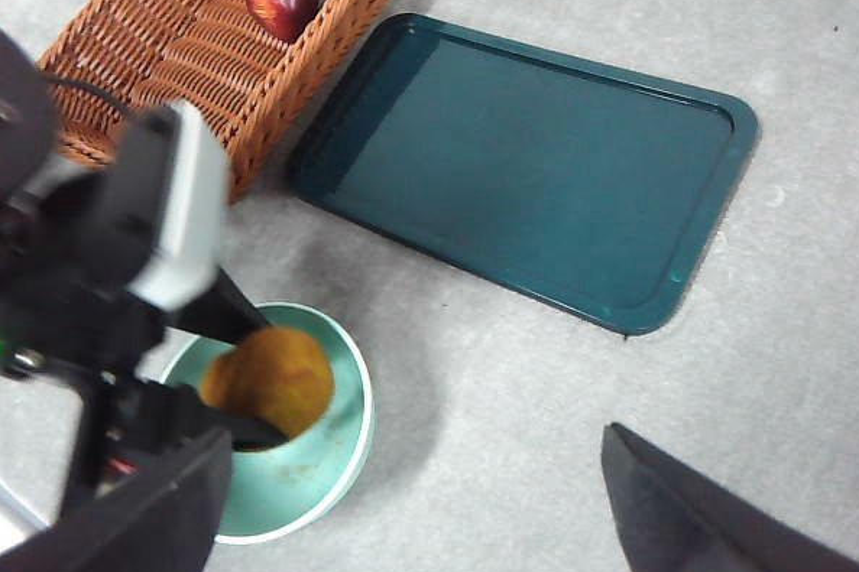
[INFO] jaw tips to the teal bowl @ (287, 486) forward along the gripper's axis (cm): 18.2
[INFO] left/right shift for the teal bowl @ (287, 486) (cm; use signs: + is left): 6.9
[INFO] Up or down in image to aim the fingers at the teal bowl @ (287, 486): down
